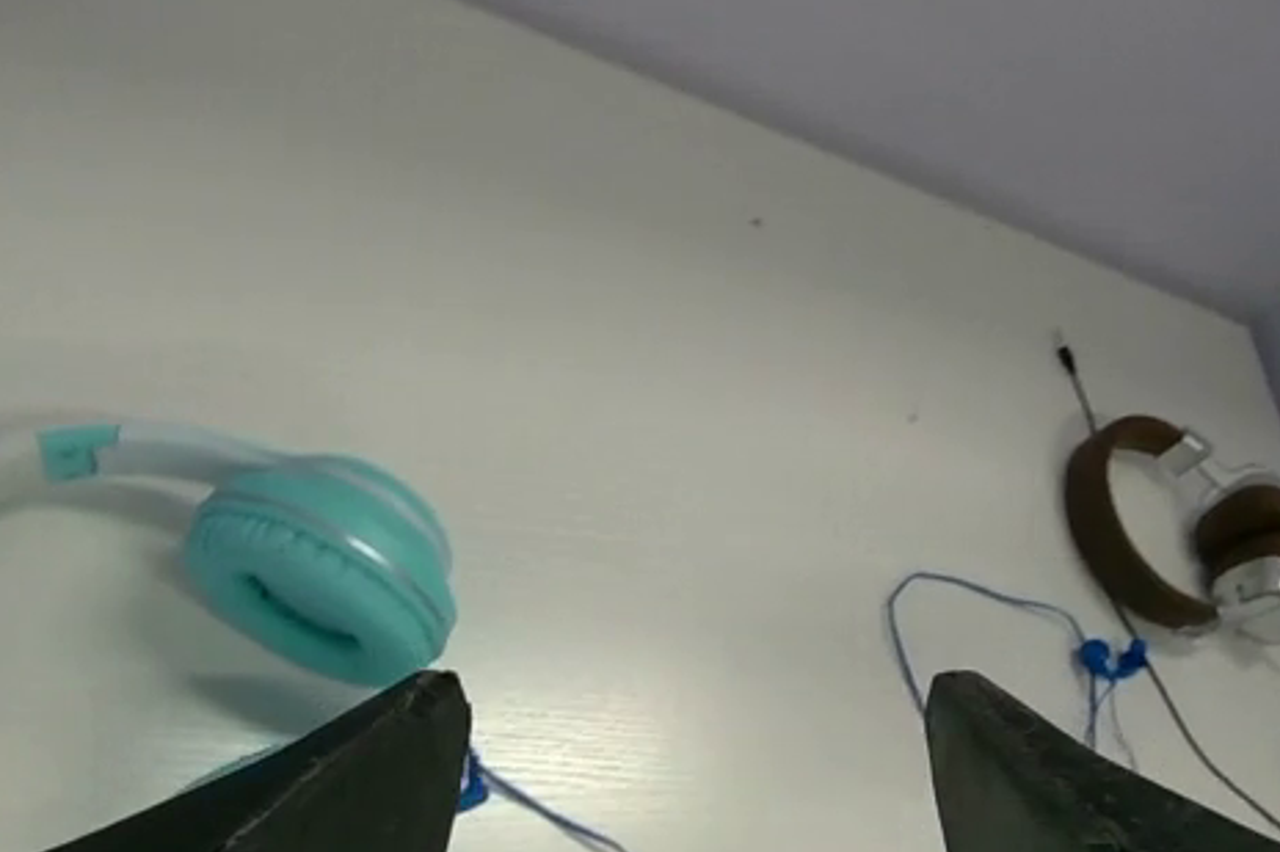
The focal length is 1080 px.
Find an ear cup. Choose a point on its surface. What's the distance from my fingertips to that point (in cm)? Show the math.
Where the fingertips would meet: at (690, 690), depth: about 14.9 cm
Ear cup: at (313, 563), depth: about 33.3 cm
Forward = object depth - fingertip depth = 33.3 - 14.9 = 18.4 cm
Right of the fingertips: about -12.4 cm
Down from the fingertips: about -1.9 cm
Total distance = sqrt(forward^2 + right^2 + down^2) = sqrt(18.4^2 + (-12.4)^2 + (-1.9)^2) = 22.3 cm
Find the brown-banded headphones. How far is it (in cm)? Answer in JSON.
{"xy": [1273, 583], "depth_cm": 70.6}
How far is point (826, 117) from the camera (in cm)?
68.1
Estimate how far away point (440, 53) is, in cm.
54.7
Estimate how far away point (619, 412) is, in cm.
52.1
